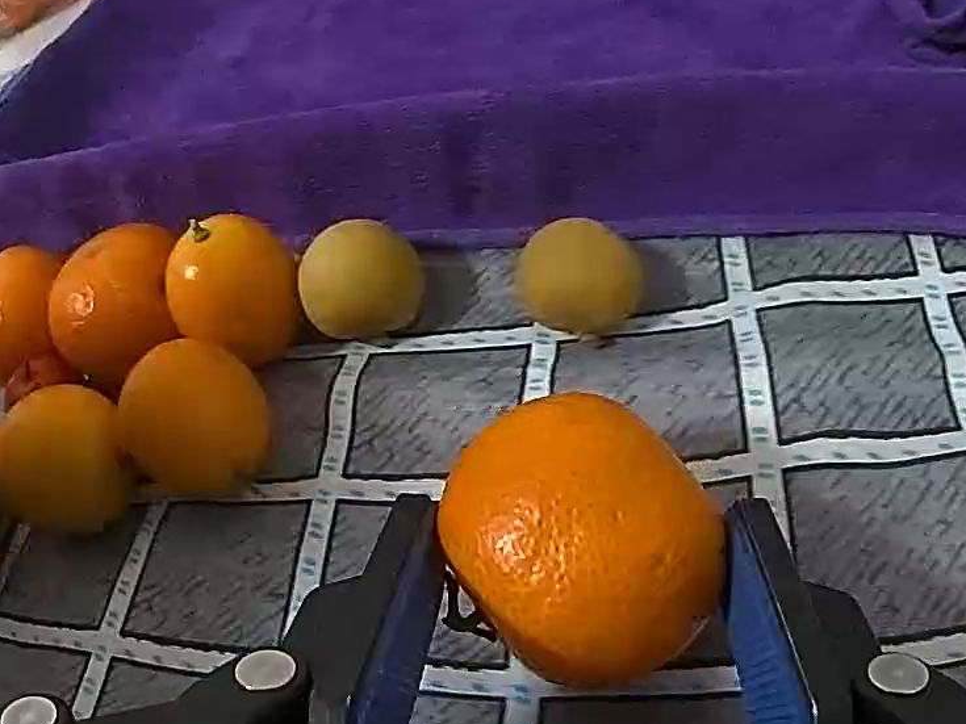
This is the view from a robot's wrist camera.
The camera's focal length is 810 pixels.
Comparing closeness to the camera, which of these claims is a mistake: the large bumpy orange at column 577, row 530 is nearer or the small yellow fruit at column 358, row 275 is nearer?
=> the small yellow fruit is nearer
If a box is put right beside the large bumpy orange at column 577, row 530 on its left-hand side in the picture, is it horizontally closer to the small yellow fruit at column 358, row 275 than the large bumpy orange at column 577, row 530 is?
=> yes
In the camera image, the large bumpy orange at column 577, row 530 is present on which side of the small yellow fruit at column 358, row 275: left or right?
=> right
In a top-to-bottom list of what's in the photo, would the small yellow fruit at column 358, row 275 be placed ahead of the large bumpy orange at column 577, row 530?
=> yes
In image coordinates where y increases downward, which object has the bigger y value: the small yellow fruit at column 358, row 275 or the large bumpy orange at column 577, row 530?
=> the large bumpy orange
